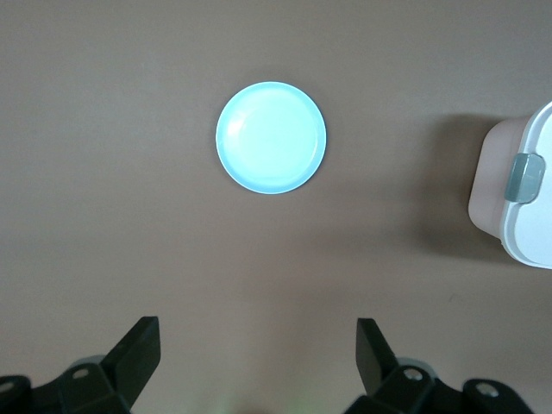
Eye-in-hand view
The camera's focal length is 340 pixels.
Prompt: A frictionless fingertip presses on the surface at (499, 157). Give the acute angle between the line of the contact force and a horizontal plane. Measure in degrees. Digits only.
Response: 10

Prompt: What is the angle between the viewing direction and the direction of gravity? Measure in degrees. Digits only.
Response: 10

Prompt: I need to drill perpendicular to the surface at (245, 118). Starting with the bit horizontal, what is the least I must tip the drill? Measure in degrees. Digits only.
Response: 86

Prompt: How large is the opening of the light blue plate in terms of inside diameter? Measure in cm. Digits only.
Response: 17.2

